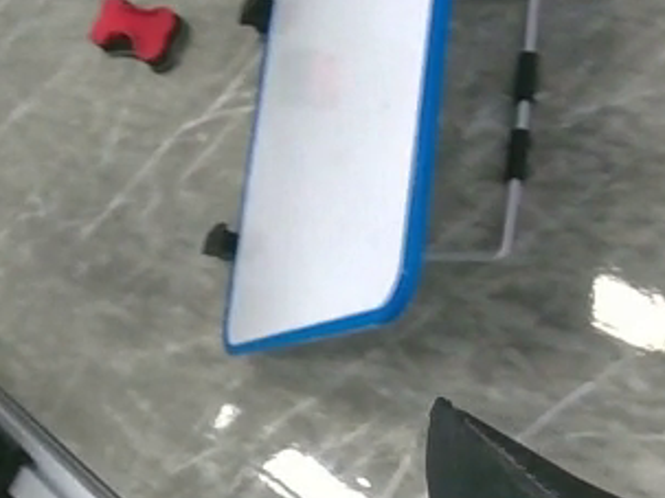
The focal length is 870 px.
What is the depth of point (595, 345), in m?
0.399
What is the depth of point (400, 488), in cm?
43.6
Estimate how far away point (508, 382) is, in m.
0.417
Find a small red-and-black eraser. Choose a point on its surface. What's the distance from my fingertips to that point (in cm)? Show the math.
Where the fingertips would meet: pixel (175, 423), depth ≈ 14.9 cm
Small red-and-black eraser: pixel (148, 34), depth ≈ 57.3 cm
Forward = object depth - fingertip depth = 57.3 - 14.9 = 42.4 cm
Right of the fingertips ≈ -3.3 cm
Down from the fingertips ≈ -20.6 cm
Distance = √(forward² + right² + down²) = √(42.4² + (-3.3)² + (-20.6)²) = 47.3 cm
